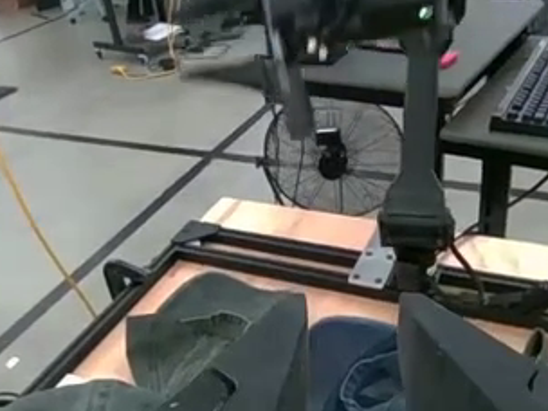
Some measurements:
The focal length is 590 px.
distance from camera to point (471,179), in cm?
250.4 centimeters

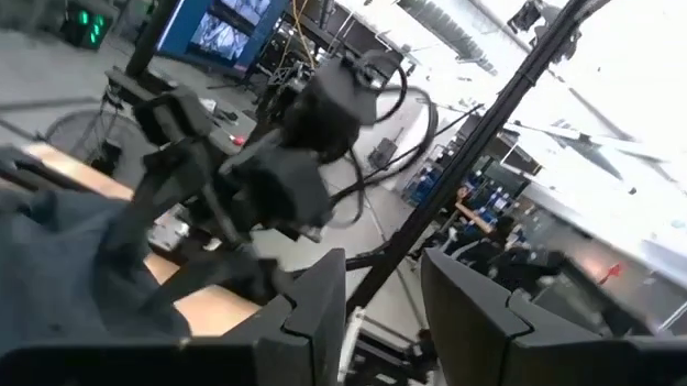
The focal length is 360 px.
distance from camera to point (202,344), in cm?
3.5 centimeters

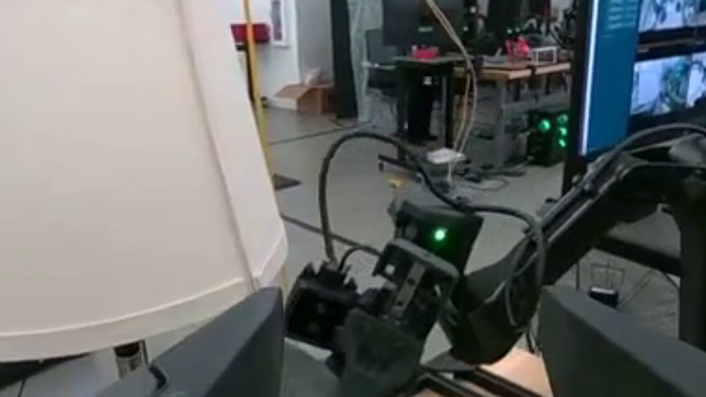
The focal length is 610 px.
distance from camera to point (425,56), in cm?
476.8 centimeters

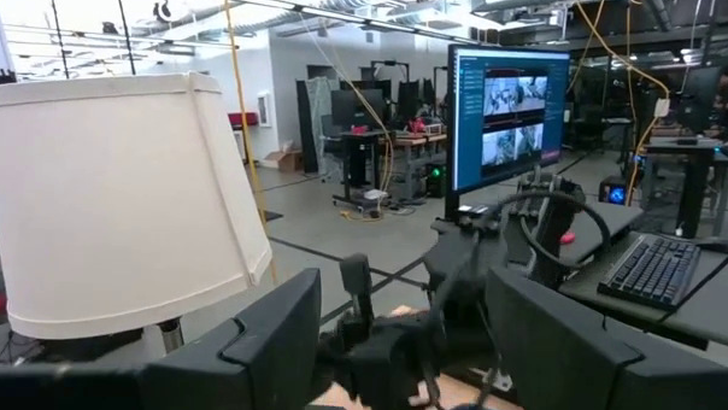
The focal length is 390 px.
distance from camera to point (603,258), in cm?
109.0 centimeters

